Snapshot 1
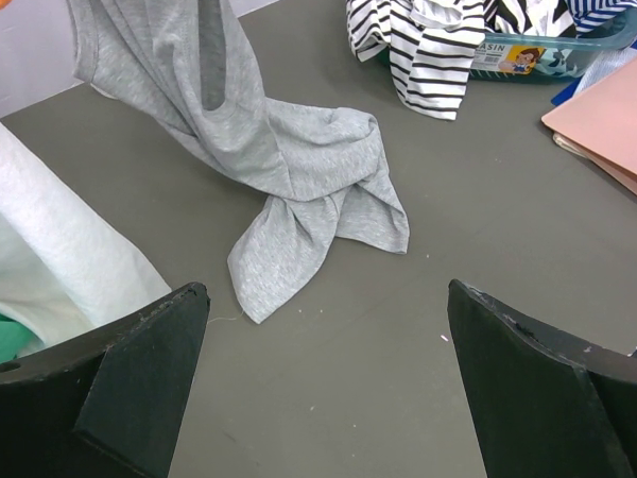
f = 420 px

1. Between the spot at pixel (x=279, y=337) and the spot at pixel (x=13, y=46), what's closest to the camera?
the spot at pixel (x=279, y=337)
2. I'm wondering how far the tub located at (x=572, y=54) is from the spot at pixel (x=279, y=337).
0.514 m
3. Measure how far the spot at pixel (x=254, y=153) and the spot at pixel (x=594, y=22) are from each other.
0.503 m
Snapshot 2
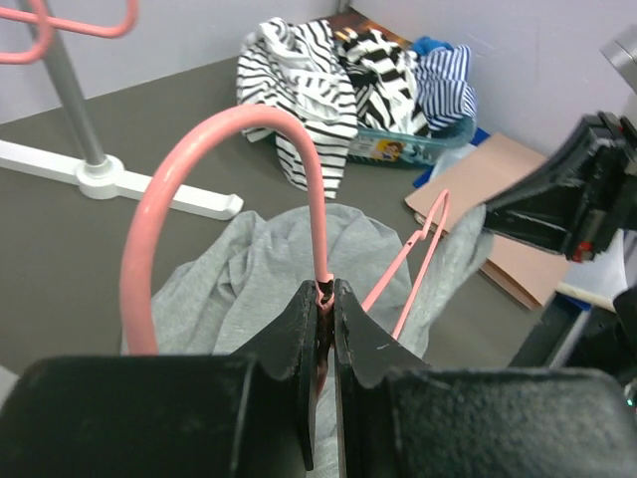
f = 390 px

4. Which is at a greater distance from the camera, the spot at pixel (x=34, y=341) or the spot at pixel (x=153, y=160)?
the spot at pixel (x=153, y=160)
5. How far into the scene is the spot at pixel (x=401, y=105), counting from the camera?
0.611 m
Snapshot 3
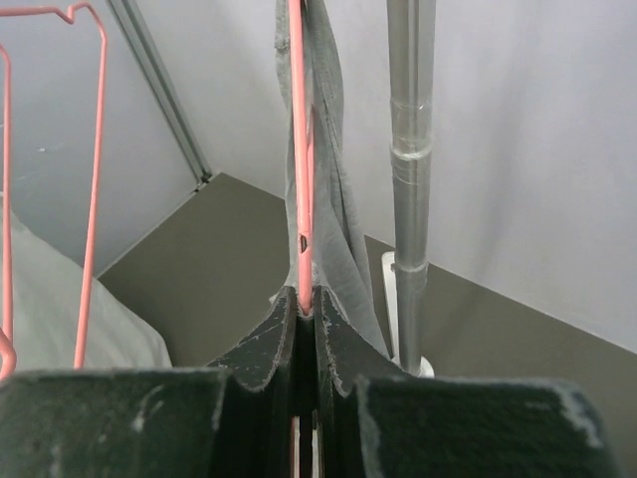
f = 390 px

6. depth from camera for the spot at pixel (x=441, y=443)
0.031 m
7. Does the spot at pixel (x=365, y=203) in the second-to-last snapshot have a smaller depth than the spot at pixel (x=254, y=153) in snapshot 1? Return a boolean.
false
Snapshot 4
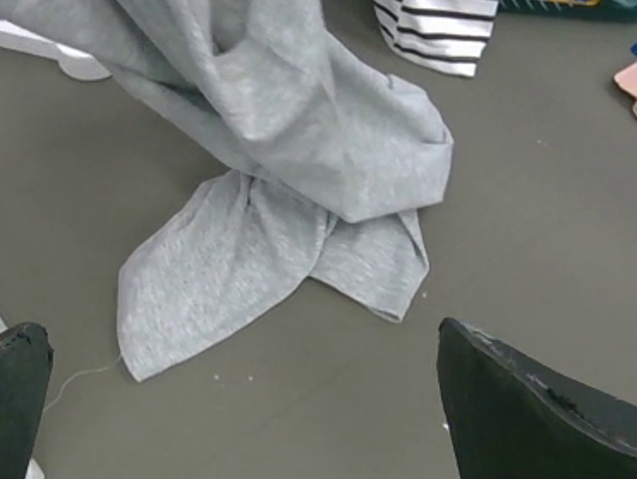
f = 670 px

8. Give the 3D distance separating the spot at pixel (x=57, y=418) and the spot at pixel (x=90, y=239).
0.129 m
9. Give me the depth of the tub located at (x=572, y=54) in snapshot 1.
0.529 m
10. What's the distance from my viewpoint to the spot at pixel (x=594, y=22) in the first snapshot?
0.548 m
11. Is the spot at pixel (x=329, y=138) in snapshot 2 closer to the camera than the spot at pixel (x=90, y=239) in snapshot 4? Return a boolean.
false
